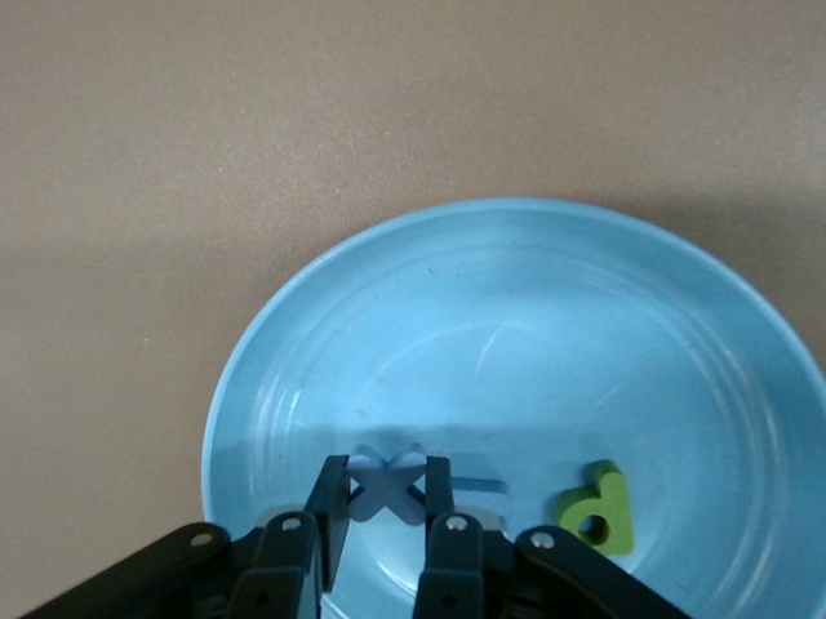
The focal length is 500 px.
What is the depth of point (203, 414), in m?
0.194
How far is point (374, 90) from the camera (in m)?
0.162
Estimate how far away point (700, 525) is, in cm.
17.1
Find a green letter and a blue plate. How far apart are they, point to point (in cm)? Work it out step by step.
Green letter: at (599, 507), depth ≈ 16.8 cm
Blue plate: at (518, 335), depth ≈ 16.8 cm
Offset across the image ≈ 6.4 cm
Depth offset = 16.8 - 16.8 = 0.0 cm
Distance = √(offset across the image² + depth offset²) = √(6.4² + 0.0²) = 6.4 cm
